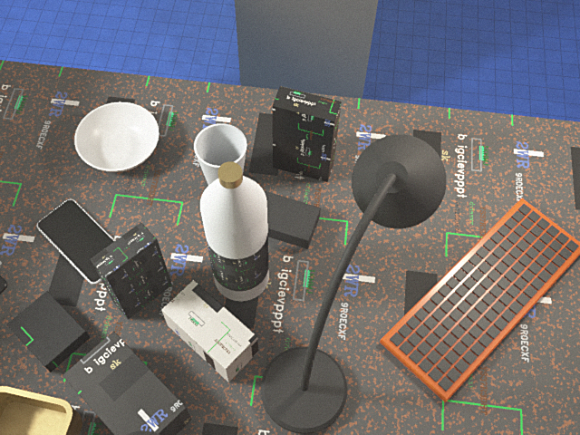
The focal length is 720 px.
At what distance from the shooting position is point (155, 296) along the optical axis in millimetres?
1125

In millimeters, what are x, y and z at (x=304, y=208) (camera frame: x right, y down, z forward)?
(23, -14, 1174)

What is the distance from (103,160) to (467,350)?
681 mm

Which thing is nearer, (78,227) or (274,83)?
(78,227)

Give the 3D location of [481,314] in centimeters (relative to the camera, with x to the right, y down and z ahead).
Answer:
(29.6, 15.0, 110.9)

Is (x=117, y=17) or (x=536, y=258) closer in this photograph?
(x=536, y=258)

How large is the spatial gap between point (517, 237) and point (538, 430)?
0.304 metres

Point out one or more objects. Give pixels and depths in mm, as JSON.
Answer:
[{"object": "box", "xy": [304, 133], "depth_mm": 1131}, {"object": "phone", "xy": [75, 236], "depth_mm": 1170}, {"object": "bowl", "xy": [116, 137], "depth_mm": 1270}]

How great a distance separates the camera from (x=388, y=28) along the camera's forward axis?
2.282 m

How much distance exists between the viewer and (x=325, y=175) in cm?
121.8

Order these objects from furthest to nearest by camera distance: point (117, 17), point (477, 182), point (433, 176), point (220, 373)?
point (117, 17)
point (477, 182)
point (220, 373)
point (433, 176)

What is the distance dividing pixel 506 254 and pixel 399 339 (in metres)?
0.235

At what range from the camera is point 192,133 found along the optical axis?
50.43 inches

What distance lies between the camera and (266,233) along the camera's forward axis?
3.288 ft

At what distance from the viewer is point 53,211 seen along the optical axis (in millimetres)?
1192

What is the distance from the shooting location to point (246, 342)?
3.367ft

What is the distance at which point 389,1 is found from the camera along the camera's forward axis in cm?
233.9

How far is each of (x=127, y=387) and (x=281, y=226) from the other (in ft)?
1.143
